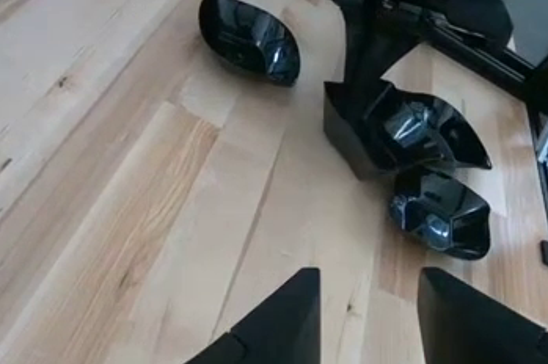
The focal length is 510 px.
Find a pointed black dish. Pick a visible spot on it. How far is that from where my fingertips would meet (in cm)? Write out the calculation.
Where the fingertips would meet: at (374, 294), depth ≈ 11.0 cm
Pointed black dish: at (248, 36), depth ≈ 40.6 cm
Forward = object depth - fingertip depth = 40.6 - 11.0 = 29.6 cm
Right of the fingertips ≈ -7.2 cm
Down from the fingertips ≈ -15.4 cm
Distance = √(forward² + right² + down²) = √(29.6² + (-7.2)² + (-15.4)²) = 34.1 cm
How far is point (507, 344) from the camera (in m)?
0.07
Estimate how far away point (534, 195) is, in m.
0.52
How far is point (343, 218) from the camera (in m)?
0.37
